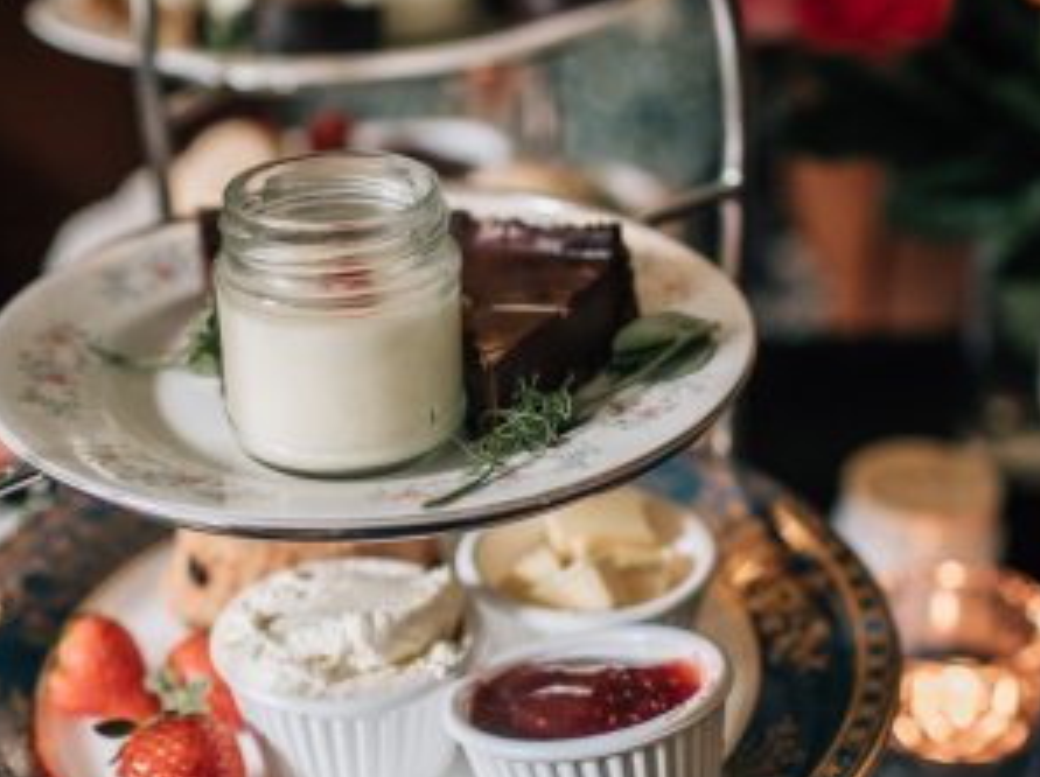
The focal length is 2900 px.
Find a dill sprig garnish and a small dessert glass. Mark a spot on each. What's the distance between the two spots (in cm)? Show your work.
Dill sprig garnish: pixel (583, 404), depth ~ 66.7 cm
Small dessert glass: pixel (337, 313), depth ~ 62.5 cm
Gap across the image ~ 5.9 cm
Depth gap = 66.7 - 62.5 = 4.2 cm
Straight-line distance = sqrt(gap across the image**2 + depth gap**2) = sqrt(5.9**2 + 4.2**2) = 7.2 cm
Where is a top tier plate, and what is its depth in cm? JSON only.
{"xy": [243, 495], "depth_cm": 63.0}
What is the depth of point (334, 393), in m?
0.632
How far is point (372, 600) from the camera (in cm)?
71.4
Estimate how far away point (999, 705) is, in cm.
85.3
